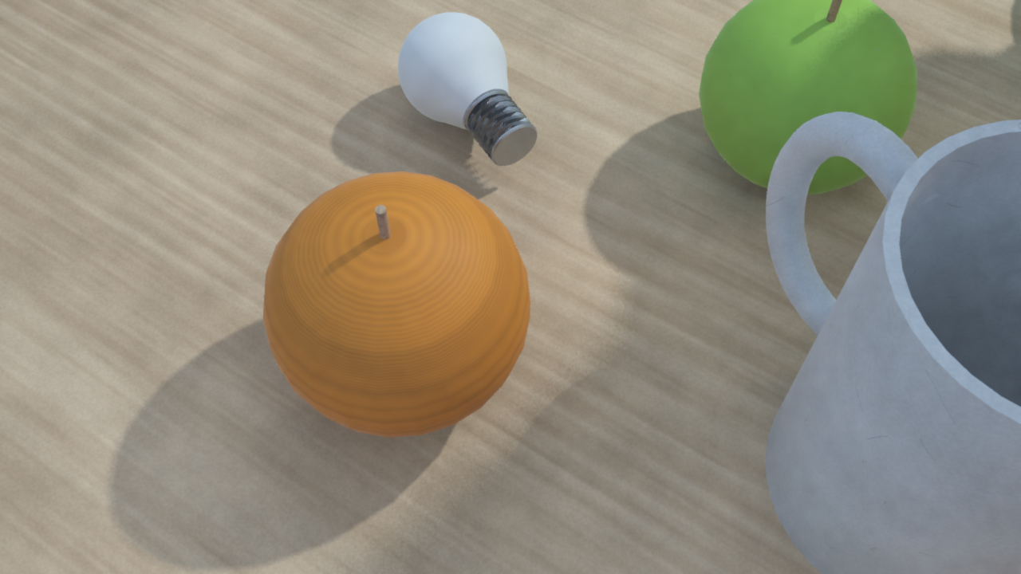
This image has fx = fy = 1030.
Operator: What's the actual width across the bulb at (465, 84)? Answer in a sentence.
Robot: I'd say 3.0 cm.
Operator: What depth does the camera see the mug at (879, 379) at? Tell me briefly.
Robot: Roughly 19.5 cm.
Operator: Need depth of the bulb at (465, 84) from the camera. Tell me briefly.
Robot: Close to 31.0 cm.
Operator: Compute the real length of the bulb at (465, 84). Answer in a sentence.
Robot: I'd put the bulb at (465, 84) at 4.7 cm.
